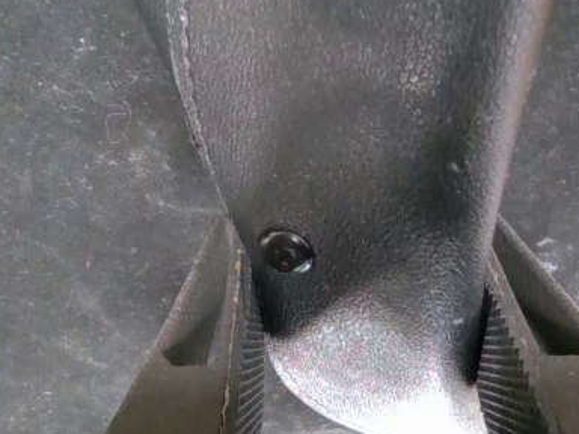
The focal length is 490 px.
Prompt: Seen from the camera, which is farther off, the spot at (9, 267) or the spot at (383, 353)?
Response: The spot at (9, 267).

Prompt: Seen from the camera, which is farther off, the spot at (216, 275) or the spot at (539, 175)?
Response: The spot at (539, 175).

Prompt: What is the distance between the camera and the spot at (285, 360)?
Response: 10.3 centimeters.

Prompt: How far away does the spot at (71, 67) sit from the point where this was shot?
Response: 9.5 centimeters.

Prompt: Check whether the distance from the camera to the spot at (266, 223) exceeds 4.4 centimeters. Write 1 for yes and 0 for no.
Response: 1

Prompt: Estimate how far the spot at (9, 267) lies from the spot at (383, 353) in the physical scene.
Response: 9.3 centimeters.

